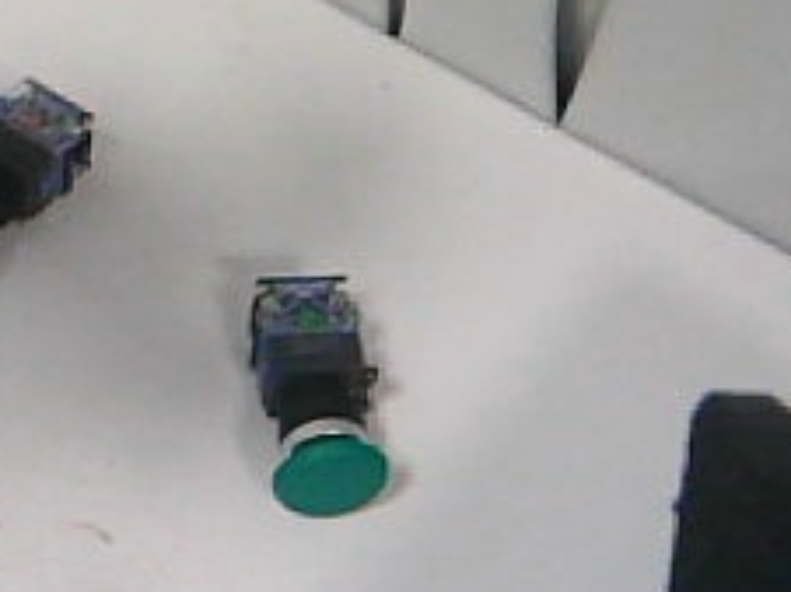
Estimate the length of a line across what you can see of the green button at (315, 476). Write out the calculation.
Real size ≈ 3.6 cm
Edges: (274, 476), (386, 476)
Size in the image = 386 − 274 = 112 px
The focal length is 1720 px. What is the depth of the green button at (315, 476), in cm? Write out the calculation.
Distance from the camera = focal length × real size ÷ size in the image = 1720 × 3.6 ÷ 112 = 55.3 cm
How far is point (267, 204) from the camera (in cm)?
65.3
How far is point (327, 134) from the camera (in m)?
0.68
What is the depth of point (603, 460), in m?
0.60
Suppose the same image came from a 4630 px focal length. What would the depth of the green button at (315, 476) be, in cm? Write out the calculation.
Distance from the camera = focal length × real size ÷ size in the image = 4630 × 3.6 ÷ 112 = 148.8 cm
